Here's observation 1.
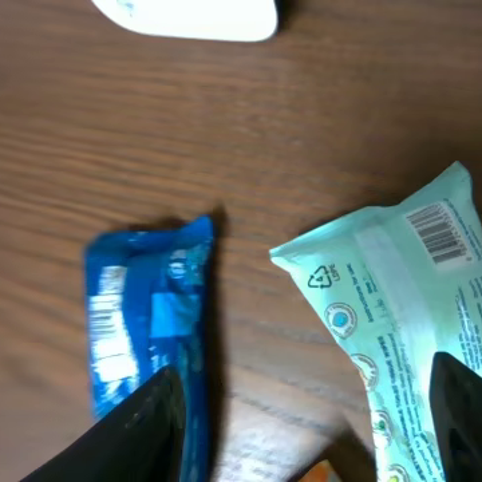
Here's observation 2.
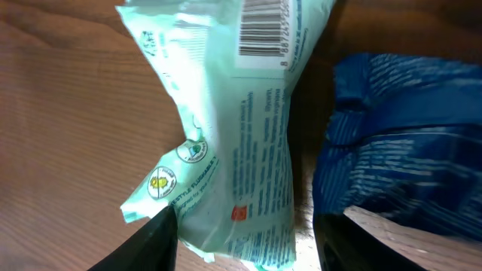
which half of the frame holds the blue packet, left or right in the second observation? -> right
